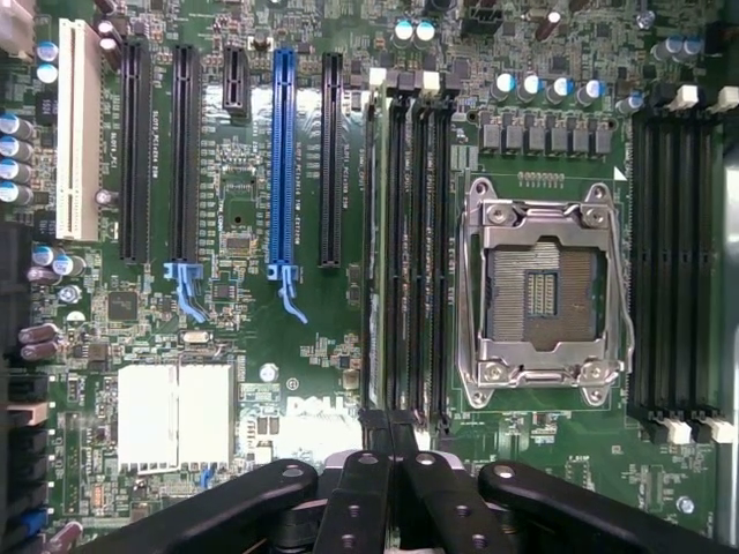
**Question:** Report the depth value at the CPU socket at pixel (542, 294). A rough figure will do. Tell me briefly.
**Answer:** 20 centimetres, roughly.

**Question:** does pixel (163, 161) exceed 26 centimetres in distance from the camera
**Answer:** no

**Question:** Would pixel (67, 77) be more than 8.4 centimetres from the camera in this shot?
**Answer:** yes

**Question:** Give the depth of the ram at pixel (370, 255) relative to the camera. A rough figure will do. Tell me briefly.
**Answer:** Estimated at 20 centimetres.

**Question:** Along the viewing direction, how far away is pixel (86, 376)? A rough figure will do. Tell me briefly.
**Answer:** Somewhere near 19 centimetres.

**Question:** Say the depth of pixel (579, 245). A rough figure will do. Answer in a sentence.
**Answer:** That's 20 centimetres.

